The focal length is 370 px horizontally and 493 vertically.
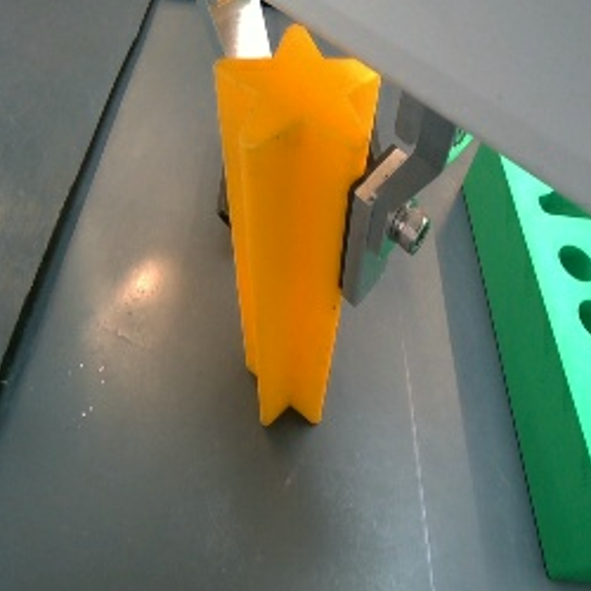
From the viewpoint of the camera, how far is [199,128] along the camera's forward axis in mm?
332

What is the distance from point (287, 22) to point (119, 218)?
27.2 centimetres

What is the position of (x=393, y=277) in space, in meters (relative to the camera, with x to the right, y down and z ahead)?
(0.073, -0.010, 0.274)

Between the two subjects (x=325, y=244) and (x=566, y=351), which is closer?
(x=325, y=244)

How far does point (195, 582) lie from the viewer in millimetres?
181

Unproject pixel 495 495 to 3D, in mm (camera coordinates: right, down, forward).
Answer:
(115, 86, 211)

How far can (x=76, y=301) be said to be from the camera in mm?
246

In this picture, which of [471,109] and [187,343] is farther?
[187,343]

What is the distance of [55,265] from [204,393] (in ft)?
0.436

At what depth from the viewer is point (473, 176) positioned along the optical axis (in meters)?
0.304

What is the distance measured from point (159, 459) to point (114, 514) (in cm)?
2.9

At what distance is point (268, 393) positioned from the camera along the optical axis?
0.676ft

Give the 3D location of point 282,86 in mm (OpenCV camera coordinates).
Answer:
(-4, -52, 122)

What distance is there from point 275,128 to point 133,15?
14.35 inches

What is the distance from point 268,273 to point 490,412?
171 millimetres

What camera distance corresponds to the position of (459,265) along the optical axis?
0.932 ft

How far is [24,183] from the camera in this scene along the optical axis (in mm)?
250

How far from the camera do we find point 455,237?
0.296 metres

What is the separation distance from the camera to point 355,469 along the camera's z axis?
21.2 centimetres

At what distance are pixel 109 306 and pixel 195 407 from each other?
0.083m

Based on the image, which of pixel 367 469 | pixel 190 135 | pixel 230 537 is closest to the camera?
pixel 230 537

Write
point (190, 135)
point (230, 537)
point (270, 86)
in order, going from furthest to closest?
point (190, 135), point (230, 537), point (270, 86)
